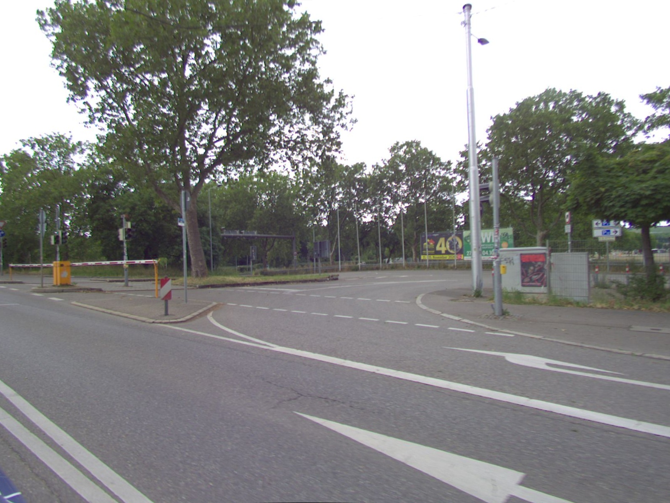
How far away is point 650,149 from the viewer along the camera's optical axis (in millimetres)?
9471

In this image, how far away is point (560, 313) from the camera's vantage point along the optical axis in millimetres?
9327

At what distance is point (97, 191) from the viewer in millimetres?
37145

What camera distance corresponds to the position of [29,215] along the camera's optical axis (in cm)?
3757

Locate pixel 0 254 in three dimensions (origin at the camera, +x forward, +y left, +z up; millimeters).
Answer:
(38624, 32415, -314)

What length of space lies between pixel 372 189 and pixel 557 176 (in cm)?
1851

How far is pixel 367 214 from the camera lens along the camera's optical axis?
2193 inches

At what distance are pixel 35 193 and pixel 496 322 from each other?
1577 inches

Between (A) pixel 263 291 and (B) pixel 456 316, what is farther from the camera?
(A) pixel 263 291

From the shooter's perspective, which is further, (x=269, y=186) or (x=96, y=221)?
(x=269, y=186)

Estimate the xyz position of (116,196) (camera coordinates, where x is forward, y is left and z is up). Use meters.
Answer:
(38.36, 20.72, 5.04)

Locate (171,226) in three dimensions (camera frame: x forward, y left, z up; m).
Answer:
(35.79, 14.28, 2.13)

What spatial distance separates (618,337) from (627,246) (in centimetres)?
442

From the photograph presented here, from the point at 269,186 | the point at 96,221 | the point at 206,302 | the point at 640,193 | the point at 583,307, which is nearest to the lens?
the point at 640,193

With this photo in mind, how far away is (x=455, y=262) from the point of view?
42.9 m

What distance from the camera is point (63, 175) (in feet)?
125

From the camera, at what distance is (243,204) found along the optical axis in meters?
58.2

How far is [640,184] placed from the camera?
29.5ft

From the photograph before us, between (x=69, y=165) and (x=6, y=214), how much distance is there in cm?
685

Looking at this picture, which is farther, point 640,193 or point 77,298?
point 77,298

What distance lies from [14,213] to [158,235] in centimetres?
1355

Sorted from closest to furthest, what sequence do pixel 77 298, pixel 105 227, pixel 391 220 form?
pixel 77 298
pixel 105 227
pixel 391 220

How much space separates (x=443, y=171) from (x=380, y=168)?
722 centimetres
